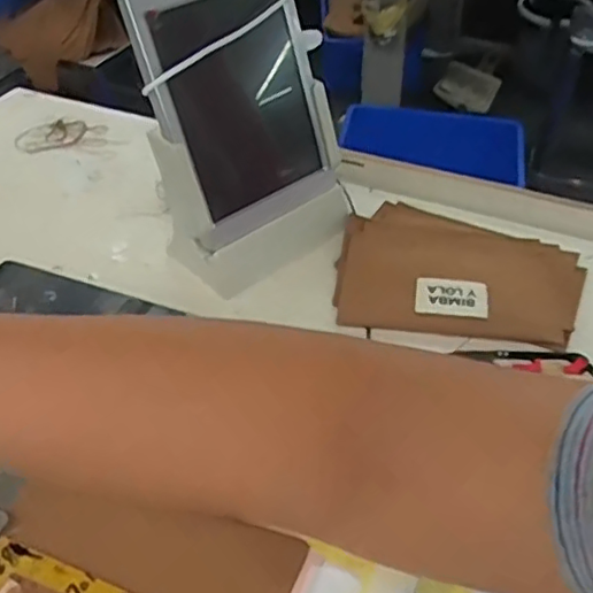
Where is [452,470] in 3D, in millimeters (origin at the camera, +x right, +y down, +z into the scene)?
(58, 64, 259)

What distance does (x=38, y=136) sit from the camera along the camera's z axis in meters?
0.802

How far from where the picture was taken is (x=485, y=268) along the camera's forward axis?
600 mm

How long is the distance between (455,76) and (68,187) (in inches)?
74.75

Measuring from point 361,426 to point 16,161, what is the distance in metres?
0.624

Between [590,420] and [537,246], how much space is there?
0.442 metres

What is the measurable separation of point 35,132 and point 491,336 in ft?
1.831

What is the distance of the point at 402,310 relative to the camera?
0.575 m

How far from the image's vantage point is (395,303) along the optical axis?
0.580 metres

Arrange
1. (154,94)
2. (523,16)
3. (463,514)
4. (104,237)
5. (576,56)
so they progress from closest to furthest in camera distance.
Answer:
(463,514), (154,94), (104,237), (576,56), (523,16)

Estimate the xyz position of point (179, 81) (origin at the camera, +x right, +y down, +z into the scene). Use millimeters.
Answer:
(-121, -225, 734)

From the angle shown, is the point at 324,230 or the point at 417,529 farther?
the point at 324,230

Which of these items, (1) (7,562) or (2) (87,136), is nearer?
(1) (7,562)

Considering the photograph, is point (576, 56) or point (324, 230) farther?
point (576, 56)

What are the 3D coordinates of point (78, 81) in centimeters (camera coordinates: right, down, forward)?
(-56.2, -55.8, 183.4)

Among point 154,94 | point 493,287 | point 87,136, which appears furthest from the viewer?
point 87,136

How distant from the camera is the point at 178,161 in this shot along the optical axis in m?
0.548

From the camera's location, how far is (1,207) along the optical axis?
703 millimetres

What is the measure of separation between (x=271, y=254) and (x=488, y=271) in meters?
0.188

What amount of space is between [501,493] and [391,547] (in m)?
0.054

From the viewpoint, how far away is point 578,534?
215 millimetres

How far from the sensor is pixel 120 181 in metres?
0.746

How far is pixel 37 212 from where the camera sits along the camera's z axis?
70.2 cm
